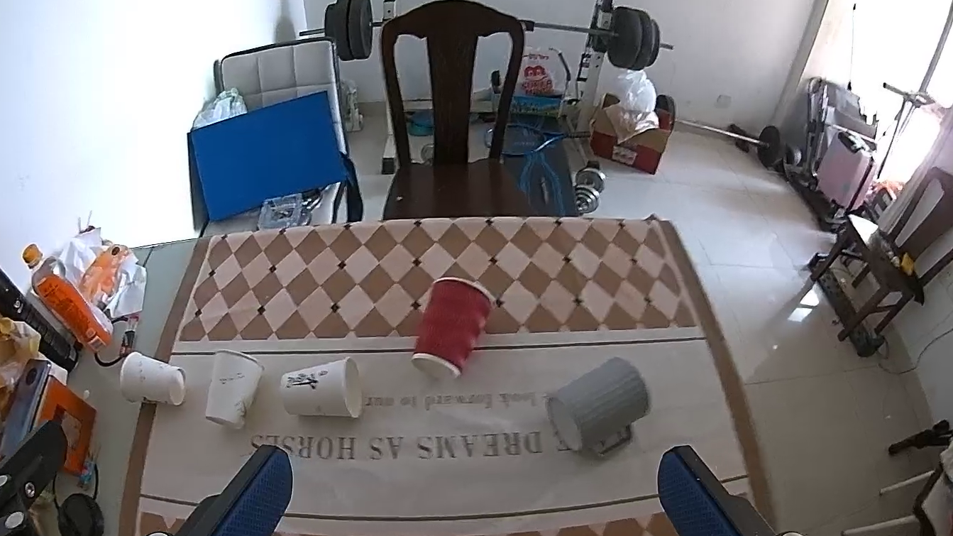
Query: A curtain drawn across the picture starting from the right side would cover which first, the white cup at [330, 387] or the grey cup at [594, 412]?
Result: the grey cup
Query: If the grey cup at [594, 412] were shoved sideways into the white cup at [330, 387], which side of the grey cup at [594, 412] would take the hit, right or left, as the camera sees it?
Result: left
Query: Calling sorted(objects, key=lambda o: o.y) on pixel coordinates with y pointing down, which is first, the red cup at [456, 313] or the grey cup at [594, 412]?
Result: the red cup
